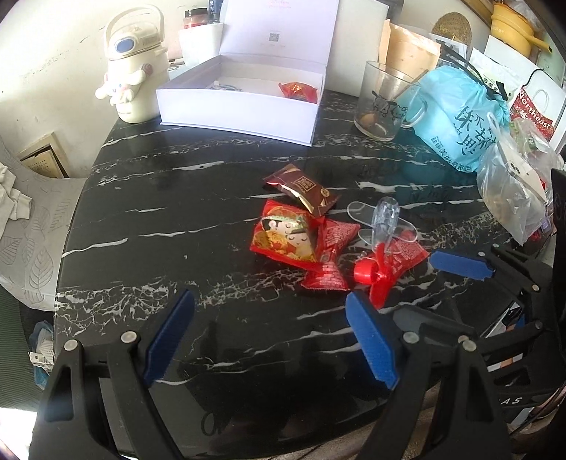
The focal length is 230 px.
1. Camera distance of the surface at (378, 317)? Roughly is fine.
Looking through the camera, the surface at (378, 317) is about 8 cm away.
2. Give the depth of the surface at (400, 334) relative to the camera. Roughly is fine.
The surface at (400, 334) lies at roughly 7 cm from the camera.
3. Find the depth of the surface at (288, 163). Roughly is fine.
In camera coordinates, the surface at (288, 163) has a depth of 25 cm.
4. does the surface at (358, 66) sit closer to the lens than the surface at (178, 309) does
No
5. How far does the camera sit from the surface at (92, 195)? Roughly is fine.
The distance between the lens and the surface at (92, 195) is 19 cm.
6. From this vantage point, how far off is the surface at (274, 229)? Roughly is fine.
The distance from the camera to the surface at (274, 229) is 17 cm.
